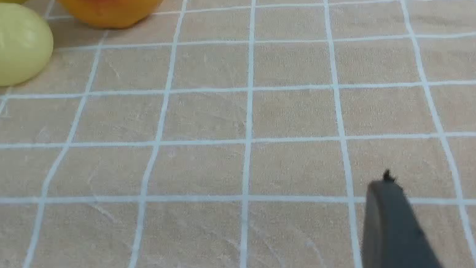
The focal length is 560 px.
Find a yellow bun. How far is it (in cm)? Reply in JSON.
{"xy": [3, 43], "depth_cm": 31.9}
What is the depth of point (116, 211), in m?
0.26
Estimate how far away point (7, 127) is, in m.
0.31
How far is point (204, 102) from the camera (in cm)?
30.7
